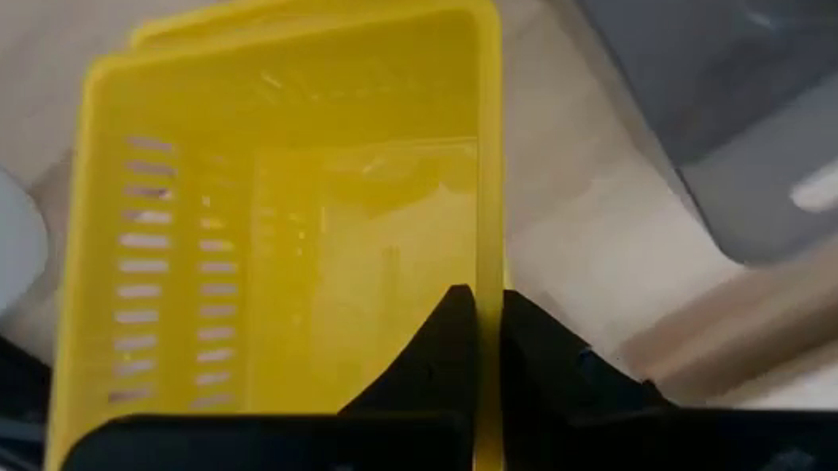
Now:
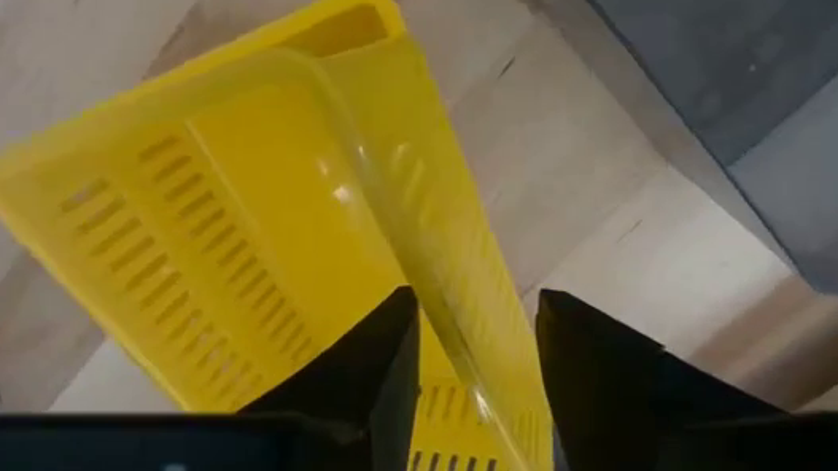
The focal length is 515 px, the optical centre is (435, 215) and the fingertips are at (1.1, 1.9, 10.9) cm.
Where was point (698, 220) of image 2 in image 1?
[657, 207]
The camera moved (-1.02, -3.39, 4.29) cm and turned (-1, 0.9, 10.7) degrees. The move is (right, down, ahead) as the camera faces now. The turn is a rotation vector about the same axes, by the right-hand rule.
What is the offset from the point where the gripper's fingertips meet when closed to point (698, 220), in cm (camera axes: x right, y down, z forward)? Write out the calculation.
Match in image 1: (657, 207)
Lens distortion: small
With the camera's turn undone = (657, 207) rotated by (1, -0.9, -10.7) degrees = (642, 158)
Disparity in y = 158 - 220 = -62 px
Pixels from centre = 158 - 215 = -57 px
Depth = (focal length · move down - pixels from centre · move ahead) / disparity = (515 · (-3.39) - (-57) · 4.29) / (-62) = (-1745.85 - (-244.53)) / (-62) = -1501.32 / (-62) = 24.2 cm
Right of the camera = (x - centre x) · depth / focal length = (698 - 435) · 24.2 / 515 = 12.4 cm
Down from the camera = (y - centre y) · depth / focal length = (220 - 215) · 24.2 / 515 = 0.2 cm
From the fingertips = (right, down, depth) - fingertips = (12.4, 0.2, 24.2) - (1.1, 1.9, 10.9) = (11.3, -1.7, 13.3) cm
Would closing now pinch that exact spot? no
